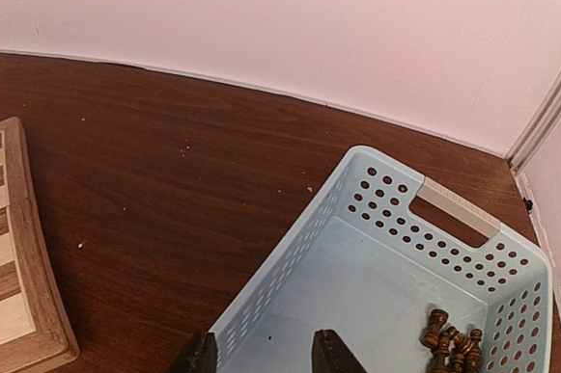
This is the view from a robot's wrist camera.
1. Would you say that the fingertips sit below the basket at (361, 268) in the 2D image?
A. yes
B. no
A
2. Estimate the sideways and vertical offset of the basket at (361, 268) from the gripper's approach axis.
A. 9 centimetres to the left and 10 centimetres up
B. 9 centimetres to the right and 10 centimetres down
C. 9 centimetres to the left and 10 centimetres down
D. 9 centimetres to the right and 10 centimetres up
B
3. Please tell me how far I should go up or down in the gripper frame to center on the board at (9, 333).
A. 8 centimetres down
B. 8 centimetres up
A
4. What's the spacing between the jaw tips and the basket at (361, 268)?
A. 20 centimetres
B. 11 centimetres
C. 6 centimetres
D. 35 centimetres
A
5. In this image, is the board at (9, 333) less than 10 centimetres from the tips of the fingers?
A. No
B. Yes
A
